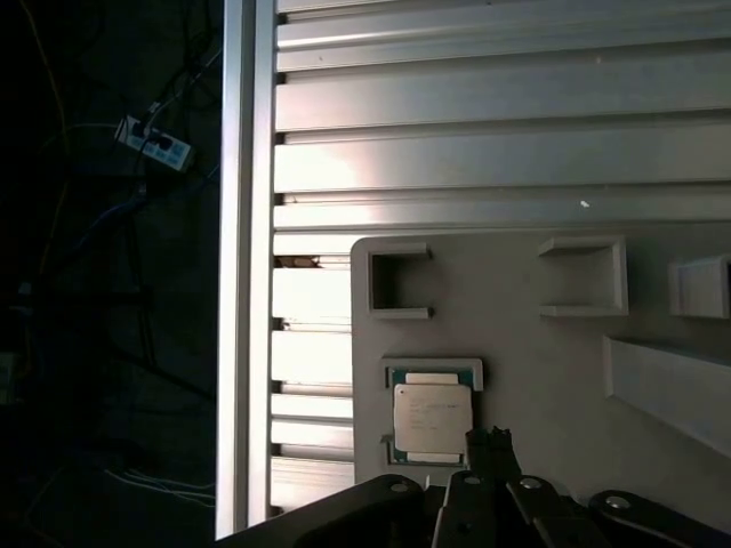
Question: Say the depth of the surface at (104, 23). Round it.
Answer: ~137 cm

Question: What distance is the surface at (350, 484) from the camera at? Round it.
Answer: ~27 cm

Question: From where this photo was taken, how far away is the surface at (189, 266)? Round it.
Answer: ~126 cm

Question: I want to know how far the surface at (448, 434) is from the camera. Round it.
Answer: ~24 cm

Question: From where the camera is, is the surface at (128, 387) the more distant one compared to the surface at (668, 187)? Return a boolean.
Answer: True

Question: What is the depth value of the surface at (635, 368)? Round it.
Answer: ~21 cm

Question: Estimate the true distance between the surface at (104, 23) and the surface at (128, 387). Round it.
Answer: ~111 cm

